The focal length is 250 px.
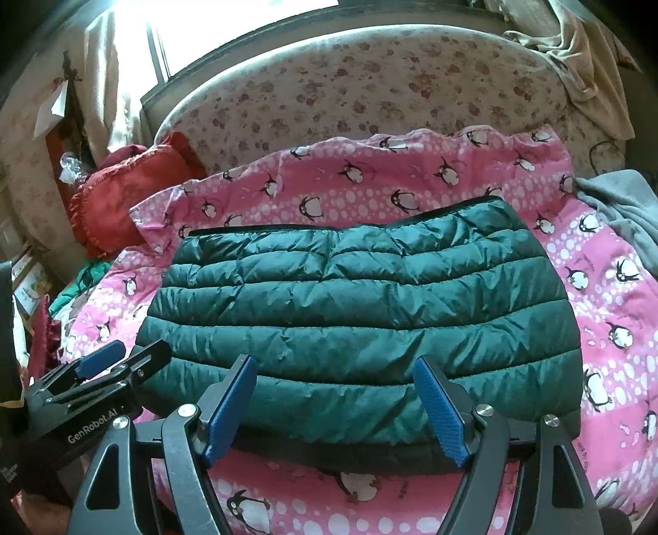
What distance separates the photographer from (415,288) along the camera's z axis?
0.20 meters

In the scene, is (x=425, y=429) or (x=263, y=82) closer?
(x=425, y=429)

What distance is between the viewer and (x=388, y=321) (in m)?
0.18

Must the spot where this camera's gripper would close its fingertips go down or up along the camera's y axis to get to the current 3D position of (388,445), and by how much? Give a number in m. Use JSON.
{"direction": "down", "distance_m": 0.061}

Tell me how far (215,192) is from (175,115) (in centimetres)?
38.3

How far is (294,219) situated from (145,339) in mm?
384

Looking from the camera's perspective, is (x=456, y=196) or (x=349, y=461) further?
(x=456, y=196)

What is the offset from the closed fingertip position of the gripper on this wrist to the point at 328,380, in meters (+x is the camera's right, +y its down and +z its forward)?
(-0.003, 0.022, 0.033)

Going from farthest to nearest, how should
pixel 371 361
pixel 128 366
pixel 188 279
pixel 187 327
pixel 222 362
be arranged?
1. pixel 188 279
2. pixel 187 327
3. pixel 222 362
4. pixel 371 361
5. pixel 128 366

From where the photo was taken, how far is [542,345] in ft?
0.44

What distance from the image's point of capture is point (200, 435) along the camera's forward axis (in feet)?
0.21

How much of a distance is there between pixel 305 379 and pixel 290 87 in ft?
2.01

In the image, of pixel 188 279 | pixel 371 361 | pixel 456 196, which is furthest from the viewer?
pixel 456 196

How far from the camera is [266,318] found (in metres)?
0.20

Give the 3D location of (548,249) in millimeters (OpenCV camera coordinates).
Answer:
(401, -79, 338)

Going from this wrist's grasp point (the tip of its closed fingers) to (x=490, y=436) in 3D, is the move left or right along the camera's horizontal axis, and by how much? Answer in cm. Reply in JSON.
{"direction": "right", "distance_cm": 4.8}

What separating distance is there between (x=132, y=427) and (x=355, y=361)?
13.6 cm

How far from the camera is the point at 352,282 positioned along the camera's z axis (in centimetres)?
20.1

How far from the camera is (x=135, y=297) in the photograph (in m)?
0.48

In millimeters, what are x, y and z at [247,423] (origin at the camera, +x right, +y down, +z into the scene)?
(-60, 94, 158)

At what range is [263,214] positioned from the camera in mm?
530

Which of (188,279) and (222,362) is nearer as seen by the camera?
(222,362)

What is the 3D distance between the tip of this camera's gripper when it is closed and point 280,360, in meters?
0.06

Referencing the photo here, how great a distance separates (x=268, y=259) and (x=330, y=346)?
0.368 ft

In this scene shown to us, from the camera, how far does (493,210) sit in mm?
220

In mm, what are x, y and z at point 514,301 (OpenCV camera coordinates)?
(145, 8, 164)

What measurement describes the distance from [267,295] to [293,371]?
7.0 centimetres
